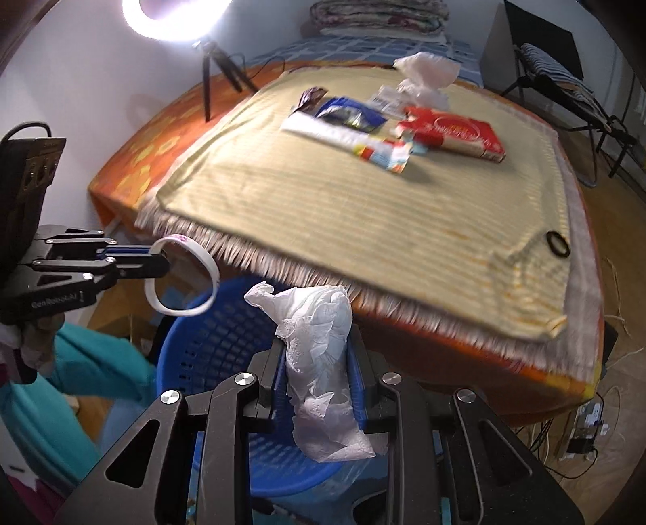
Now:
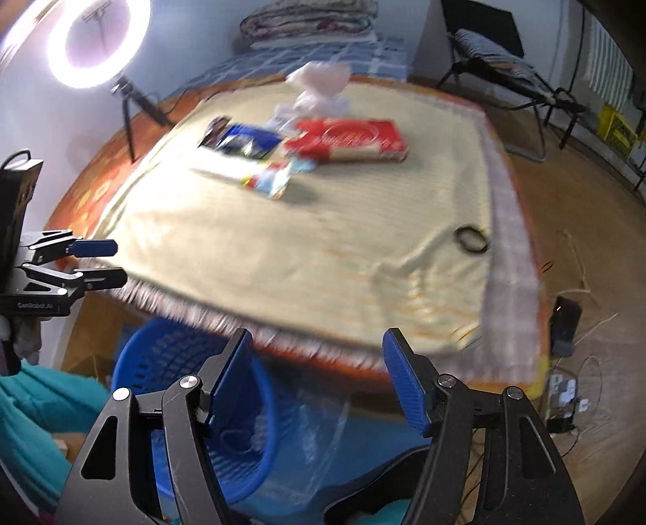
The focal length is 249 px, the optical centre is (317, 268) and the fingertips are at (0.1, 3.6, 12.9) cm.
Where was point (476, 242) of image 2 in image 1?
[560, 247]
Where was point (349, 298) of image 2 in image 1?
[468, 278]
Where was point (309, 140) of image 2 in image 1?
[422, 124]
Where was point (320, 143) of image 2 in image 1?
[434, 130]
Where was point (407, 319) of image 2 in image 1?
[513, 305]
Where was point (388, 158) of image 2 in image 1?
[489, 157]
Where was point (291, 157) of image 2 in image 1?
[408, 136]
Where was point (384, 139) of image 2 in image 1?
[485, 139]
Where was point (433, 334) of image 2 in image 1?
[533, 322]
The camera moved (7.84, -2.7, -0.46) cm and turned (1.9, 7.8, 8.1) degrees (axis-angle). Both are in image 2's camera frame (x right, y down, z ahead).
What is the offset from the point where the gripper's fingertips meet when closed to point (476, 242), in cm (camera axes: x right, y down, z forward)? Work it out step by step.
Same point in image 1: (560, 247)
Lens distortion: too large to triangulate
Depth by eye ≈ 22.3 cm
Right of the camera ≈ 16.7 cm
Down from the camera ≈ -2.7 cm
From the fingertips = (right, down, depth) - fingertips = (16.7, -2.7, 22.3) - (0.1, 3.6, 12.9) = (16.6, -6.3, 9.4) cm
Between the fingers? no
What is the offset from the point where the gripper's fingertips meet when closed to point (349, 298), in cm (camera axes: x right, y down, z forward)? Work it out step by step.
Same point in image 1: (468, 278)
Lens distortion: too large to triangulate
Depth by eye ≈ 21.0 cm
Right of the camera = (x - centre x) * depth / focal length = (349 - 317) * 21.0 / 249 = 2.7 cm
Down from the camera = (y - centre y) * depth / focal length = (298 - 268) * 21.0 / 249 = 2.5 cm
From the fingertips = (right, down, depth) - fingertips = (2.7, 2.5, 21.0) - (0.1, 3.6, 12.9) = (2.6, -1.1, 8.1) cm
Between the fingers? no
